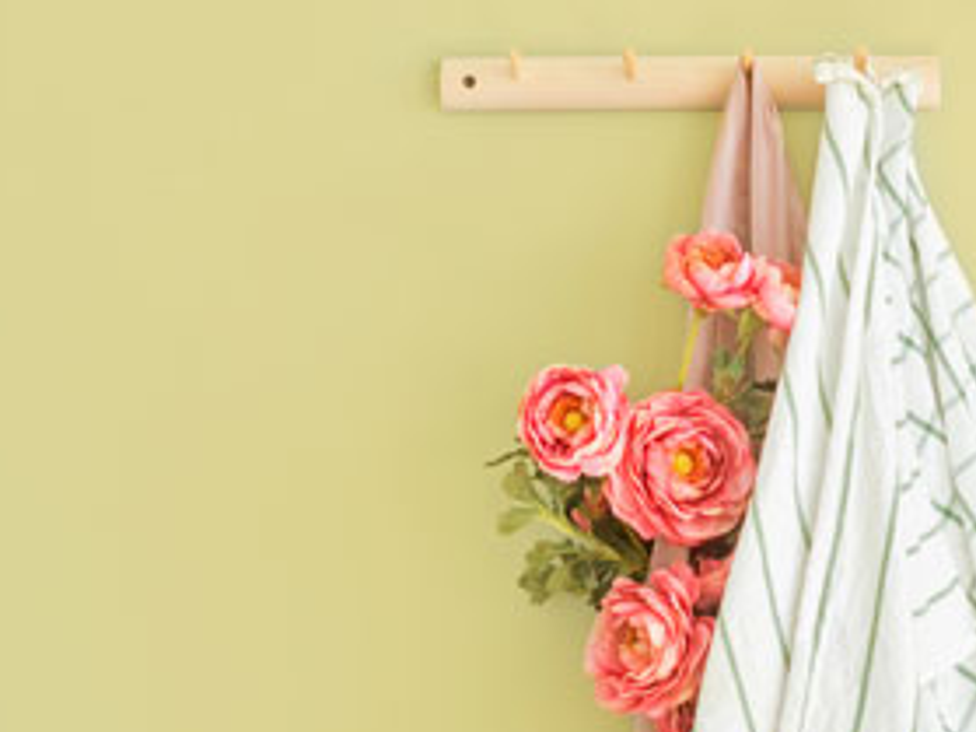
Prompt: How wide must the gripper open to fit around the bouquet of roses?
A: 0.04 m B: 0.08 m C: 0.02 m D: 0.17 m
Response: D

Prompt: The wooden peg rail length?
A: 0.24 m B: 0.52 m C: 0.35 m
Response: C

